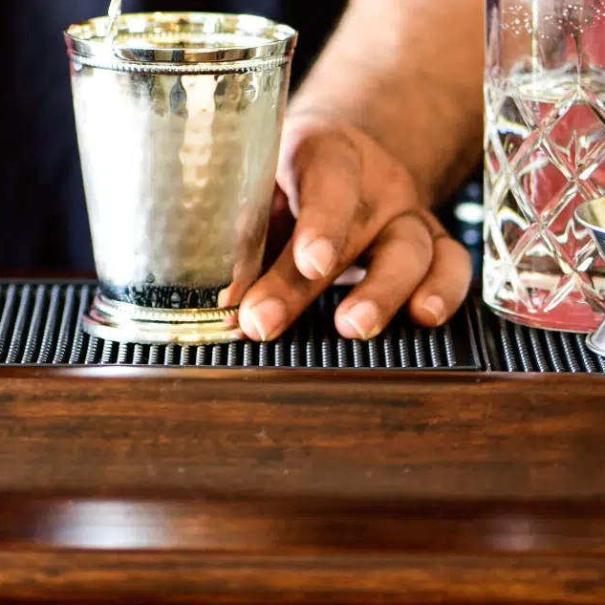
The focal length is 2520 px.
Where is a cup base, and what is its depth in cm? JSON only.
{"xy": [159, 324], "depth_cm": 87.6}
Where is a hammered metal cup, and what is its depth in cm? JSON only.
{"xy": [177, 165], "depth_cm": 85.4}
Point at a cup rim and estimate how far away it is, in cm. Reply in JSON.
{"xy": [179, 55], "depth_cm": 83.9}
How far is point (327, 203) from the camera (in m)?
0.90
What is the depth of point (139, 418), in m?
0.81
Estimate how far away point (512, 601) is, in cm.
74.5
